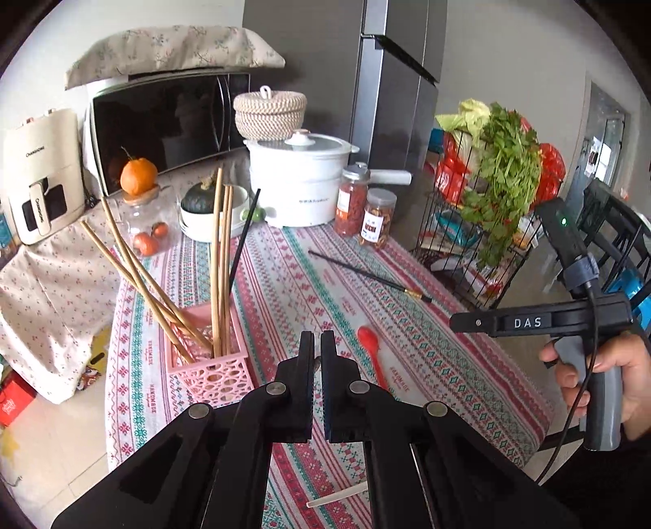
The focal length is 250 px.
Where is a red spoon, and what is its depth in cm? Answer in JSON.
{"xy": [367, 337], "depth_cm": 34.3}
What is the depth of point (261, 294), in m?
0.402
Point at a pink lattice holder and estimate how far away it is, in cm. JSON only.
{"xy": [220, 381], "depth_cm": 22.3}
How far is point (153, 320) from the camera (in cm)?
32.8
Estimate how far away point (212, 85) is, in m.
0.476
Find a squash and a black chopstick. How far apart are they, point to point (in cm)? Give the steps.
Squash: at (138, 175), depth ≈ 36.2 cm
Black chopstick: at (358, 270), depth ≈ 46.1 cm
Offset in the image plane ≈ 45.8 cm
Depth offset = 46.1 - 36.2 = 9.9 cm
Straight-line distance = √(offset in the image plane² + depth offset²) = √(45.8² + 9.9²) = 46.9 cm
